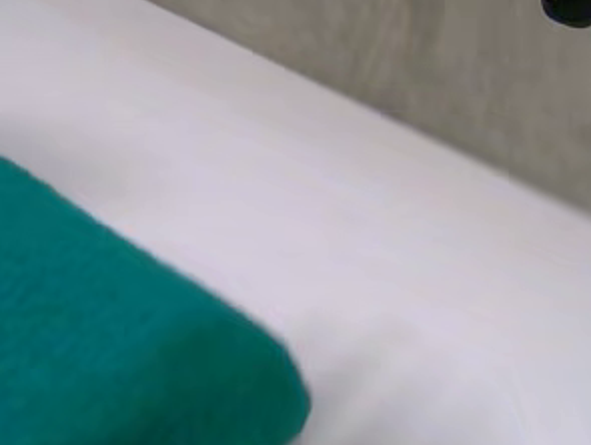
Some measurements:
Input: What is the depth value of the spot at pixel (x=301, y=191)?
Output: Approximately 19.6 in.
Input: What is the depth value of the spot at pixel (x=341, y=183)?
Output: Approximately 21.0 in.
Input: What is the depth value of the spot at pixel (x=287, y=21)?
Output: Approximately 30.0 in.
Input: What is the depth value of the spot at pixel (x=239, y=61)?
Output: Approximately 29.1 in.
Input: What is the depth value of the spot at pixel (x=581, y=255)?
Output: Approximately 22.8 in.
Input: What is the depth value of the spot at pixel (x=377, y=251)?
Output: Approximately 18.0 in.
